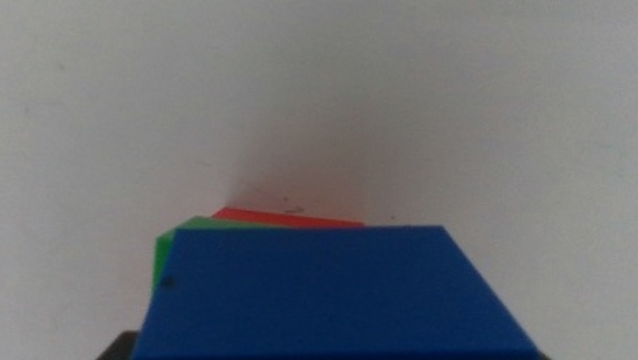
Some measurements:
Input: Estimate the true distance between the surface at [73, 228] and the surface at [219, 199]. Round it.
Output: Roughly 5 centimetres
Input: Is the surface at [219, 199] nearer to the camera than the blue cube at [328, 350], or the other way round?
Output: The blue cube at [328, 350]
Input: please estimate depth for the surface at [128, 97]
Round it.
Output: Roughly 25 centimetres
